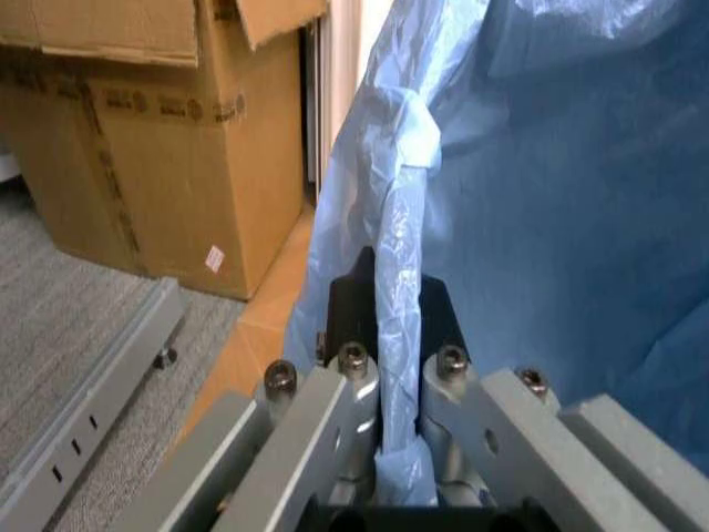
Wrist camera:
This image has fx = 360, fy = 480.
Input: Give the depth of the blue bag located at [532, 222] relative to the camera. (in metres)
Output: 0.198 meters
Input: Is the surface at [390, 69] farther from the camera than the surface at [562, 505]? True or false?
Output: true
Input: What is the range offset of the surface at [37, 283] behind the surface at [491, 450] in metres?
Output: 0.708 meters
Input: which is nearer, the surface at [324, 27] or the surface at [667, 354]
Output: the surface at [667, 354]
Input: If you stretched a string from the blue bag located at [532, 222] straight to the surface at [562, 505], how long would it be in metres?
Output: 0.160 meters
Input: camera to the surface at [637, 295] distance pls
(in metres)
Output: 0.196 meters
